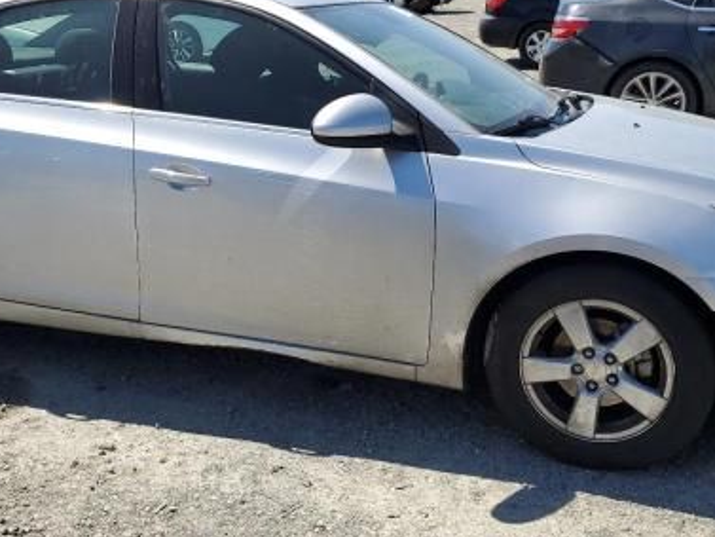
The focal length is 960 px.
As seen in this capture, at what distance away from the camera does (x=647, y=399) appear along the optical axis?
307 centimetres

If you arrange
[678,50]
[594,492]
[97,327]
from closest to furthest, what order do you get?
[594,492], [97,327], [678,50]

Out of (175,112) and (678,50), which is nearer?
(175,112)

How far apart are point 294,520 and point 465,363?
78 cm

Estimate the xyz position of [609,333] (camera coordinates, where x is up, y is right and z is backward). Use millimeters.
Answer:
(-202, 798, -3088)

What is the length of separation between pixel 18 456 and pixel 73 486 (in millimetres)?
322

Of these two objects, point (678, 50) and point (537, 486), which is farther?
point (678, 50)

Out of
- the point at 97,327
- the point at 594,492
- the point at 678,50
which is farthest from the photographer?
the point at 678,50

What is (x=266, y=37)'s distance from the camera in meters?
3.46

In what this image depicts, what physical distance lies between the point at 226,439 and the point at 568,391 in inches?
47.1

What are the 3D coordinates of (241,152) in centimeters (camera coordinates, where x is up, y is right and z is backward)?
(40, -40, -333)

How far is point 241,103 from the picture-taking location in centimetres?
343

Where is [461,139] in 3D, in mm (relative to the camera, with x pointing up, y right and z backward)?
(429, 346, -3190)

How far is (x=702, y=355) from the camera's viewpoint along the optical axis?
298 centimetres

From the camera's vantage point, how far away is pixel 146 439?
3450 mm

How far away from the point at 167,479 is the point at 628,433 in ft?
4.91

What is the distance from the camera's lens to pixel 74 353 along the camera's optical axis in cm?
416

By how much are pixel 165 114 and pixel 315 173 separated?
0.66 metres

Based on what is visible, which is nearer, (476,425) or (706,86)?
(476,425)

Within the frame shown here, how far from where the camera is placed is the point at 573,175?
3.09m

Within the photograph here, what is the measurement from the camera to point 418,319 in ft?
10.6

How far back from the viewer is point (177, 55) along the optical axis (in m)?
3.55

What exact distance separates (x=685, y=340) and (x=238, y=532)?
147cm
